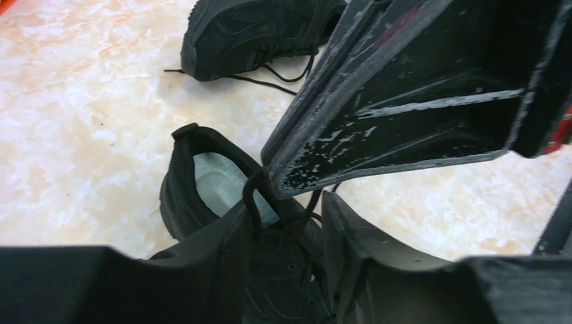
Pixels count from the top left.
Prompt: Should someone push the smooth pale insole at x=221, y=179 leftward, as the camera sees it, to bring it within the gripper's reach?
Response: No

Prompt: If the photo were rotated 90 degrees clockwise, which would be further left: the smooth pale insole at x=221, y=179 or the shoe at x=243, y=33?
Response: The smooth pale insole

